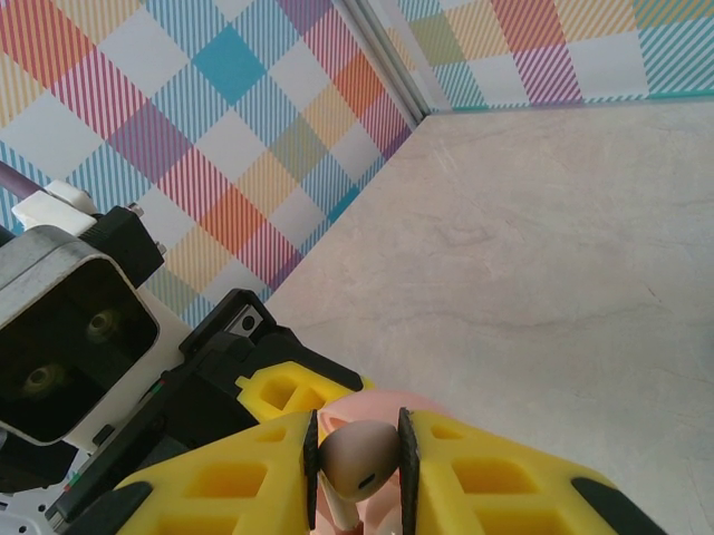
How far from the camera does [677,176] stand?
0.444 metres

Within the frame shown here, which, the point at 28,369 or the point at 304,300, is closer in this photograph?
the point at 28,369

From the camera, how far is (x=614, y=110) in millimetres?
559

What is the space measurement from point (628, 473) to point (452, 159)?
0.505 meters

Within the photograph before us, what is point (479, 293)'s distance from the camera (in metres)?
0.498

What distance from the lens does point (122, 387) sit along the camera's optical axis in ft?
0.470

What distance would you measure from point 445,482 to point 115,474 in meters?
0.111

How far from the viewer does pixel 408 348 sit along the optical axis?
0.507m

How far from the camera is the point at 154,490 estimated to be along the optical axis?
0.060m

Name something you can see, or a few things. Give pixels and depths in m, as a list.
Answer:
- pink earbud (359, 449): 0.083 m

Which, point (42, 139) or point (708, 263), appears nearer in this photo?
point (708, 263)

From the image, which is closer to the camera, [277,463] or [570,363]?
[277,463]

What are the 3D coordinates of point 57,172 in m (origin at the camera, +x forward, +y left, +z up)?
(0.594, 0.403, 0.133)

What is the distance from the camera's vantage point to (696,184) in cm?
42.6

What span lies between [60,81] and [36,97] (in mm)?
37

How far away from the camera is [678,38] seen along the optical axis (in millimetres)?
484

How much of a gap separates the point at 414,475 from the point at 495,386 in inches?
14.73

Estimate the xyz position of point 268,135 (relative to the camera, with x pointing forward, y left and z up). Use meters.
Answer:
(0.747, 0.142, 0.228)
